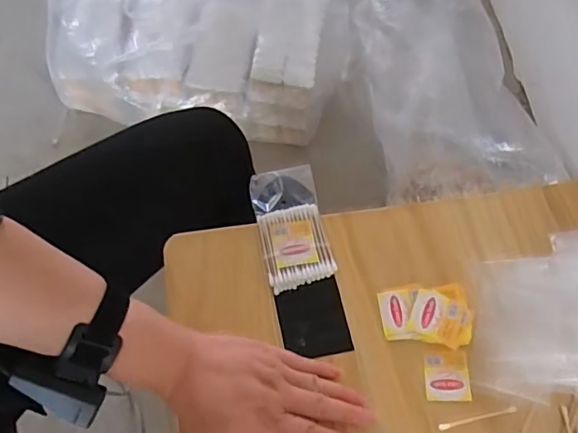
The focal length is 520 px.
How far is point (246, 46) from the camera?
1026 millimetres

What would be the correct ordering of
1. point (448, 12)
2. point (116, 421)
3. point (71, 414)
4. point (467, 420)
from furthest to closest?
1. point (448, 12)
2. point (116, 421)
3. point (467, 420)
4. point (71, 414)

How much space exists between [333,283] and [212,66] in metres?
0.683

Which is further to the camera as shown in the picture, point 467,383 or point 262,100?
point 262,100

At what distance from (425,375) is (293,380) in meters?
0.123

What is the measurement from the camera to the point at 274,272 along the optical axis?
489 mm

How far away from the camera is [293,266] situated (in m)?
0.484

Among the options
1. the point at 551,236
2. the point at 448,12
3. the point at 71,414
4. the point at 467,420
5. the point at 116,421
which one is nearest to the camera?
the point at 71,414

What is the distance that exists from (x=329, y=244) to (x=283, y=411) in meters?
0.160

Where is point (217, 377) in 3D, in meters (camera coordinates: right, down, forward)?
(-0.057, 0.127, 0.410)

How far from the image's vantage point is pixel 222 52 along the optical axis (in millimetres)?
1033

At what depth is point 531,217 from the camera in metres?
0.521

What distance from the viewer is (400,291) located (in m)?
0.490

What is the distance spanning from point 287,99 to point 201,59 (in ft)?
0.689

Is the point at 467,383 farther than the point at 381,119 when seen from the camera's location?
No

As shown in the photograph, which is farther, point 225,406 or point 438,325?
point 438,325

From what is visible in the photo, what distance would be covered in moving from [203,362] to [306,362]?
9.2 centimetres

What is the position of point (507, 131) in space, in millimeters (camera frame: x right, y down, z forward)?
(382, -148, 907)

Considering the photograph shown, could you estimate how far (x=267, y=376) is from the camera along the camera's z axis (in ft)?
1.389

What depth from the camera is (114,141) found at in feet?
1.821

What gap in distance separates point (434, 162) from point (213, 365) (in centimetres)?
71.3

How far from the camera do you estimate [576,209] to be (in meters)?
0.525

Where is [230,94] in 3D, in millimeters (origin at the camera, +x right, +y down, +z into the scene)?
(-112, -234, 999)
